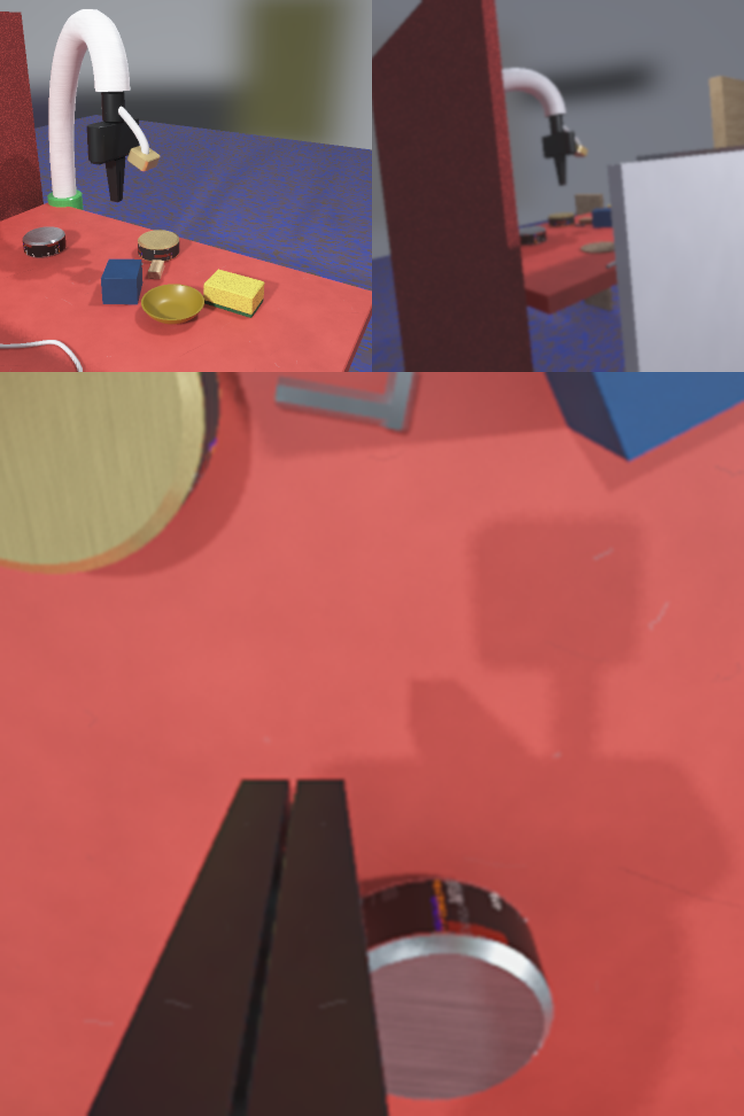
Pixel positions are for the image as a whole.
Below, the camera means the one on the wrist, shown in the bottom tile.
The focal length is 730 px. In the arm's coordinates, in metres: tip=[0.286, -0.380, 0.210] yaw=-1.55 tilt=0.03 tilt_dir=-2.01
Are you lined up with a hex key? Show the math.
Hex key: pixel (353, 400)
Where the gripper would land: (321, 548)
Offset right in the picture: about 0.011 m
Offset up in the picture: about 0.044 m
Picture right, in the arm's axes = (cos(yaw), sin(yaw)) = (cos(-1.55), sin(-1.55)) = (0.021, -1.000)
Picture up, in the arm's axes = (-sin(yaw), cos(yaw)) = (1.000, 0.021)
Move = offset right * picture right + offset up * picture up = 0.011 * (0.021, -1.000) + 0.044 * (1.000, 0.021) = (0.044, -0.010) m
New position = tip + move = (0.286, -0.380) + (0.044, -0.010) = (0.330, -0.390) m
Distance to move = sqrt(0.044^2 + (-0.010)^2) = 0.045 m
Lined up (within 0.02 m)? 0.045 >= 0.02, so no
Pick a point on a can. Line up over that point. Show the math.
Can: pixel (25, 383)
Where the gripper would land: (321, 548)
Offset right in the picture: about -0.065 m
Offset up in the picture: about 0.052 m
Picture right, in the arm's axes = (cos(yaw), sin(yaw)) = (cos(-1.55), sin(-1.55)) = (0.021, -1.000)
Picture up, in the arm's axes = (-sin(yaw), cos(yaw)) = (1.000, 0.021)
Move = offset right * picture right + offset up * picture up = -0.065 * (0.021, -1.000) + 0.052 * (1.000, 0.021) = (0.051, 0.066) m
New position = tip + move = (0.286, -0.380) + (0.051, 0.066) = (0.337, -0.314) m
Distance to move = sqrt(0.051^2 + 0.066^2) = 0.083 m
Lined up already (within 0.02 m)? 0.083 >= 0.02, so no
